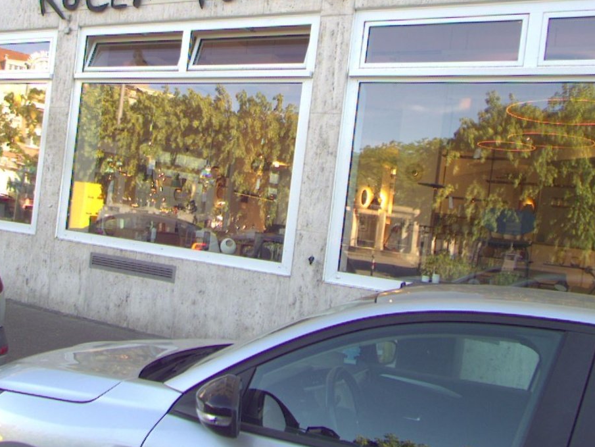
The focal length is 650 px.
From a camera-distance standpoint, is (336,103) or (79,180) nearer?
(336,103)

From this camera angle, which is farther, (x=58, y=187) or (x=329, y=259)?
(x=58, y=187)

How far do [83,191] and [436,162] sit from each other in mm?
6203

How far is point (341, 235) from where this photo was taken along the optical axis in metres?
6.52

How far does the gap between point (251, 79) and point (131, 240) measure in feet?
8.02

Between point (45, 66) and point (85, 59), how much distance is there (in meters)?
2.50

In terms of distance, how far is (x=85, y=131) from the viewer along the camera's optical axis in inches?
321

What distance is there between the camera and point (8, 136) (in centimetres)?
1448

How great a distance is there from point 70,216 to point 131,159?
11.9 m

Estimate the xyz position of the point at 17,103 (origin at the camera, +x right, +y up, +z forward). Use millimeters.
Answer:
(-6621, 2743, 14648)

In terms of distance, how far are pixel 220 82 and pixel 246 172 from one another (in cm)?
528

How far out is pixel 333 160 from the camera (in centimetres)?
651

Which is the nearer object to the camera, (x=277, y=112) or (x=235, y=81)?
(x=235, y=81)

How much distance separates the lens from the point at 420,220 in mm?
11662

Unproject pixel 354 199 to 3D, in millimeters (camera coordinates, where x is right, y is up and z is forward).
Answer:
(560, 235, 6741)

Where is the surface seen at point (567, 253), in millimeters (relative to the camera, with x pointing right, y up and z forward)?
(2200, -243, 5743)

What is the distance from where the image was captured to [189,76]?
7.21 metres

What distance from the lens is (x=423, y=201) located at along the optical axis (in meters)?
11.7

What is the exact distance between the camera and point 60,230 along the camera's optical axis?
792 centimetres

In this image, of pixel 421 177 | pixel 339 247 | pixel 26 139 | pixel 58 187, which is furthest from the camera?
pixel 26 139

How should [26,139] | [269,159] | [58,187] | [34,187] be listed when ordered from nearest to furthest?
[58,187] < [34,187] < [269,159] < [26,139]

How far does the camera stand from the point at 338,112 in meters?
6.52

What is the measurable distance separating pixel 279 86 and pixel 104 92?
2.76 m
